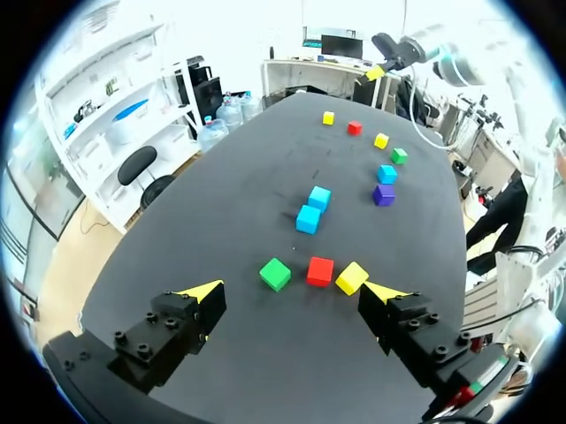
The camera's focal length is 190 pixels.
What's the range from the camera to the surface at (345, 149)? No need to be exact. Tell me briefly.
About 442 mm.
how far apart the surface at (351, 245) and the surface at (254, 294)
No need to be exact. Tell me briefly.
Looks like 167 mm.
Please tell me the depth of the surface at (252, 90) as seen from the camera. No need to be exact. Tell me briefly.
Estimated at 2320 mm.
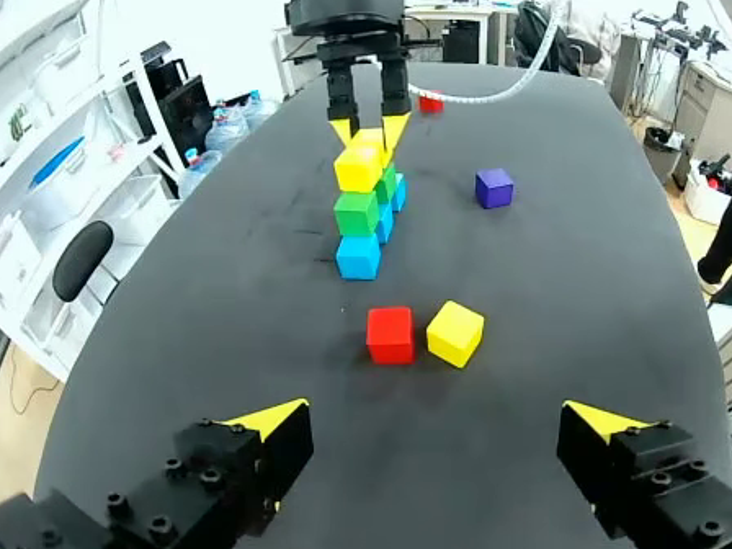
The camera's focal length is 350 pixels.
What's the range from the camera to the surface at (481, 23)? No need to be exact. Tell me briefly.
About 1885 mm.
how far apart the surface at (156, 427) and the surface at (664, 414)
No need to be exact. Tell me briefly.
Looks like 425 mm.
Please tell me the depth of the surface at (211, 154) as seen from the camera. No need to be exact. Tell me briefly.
Estimated at 1460 mm.
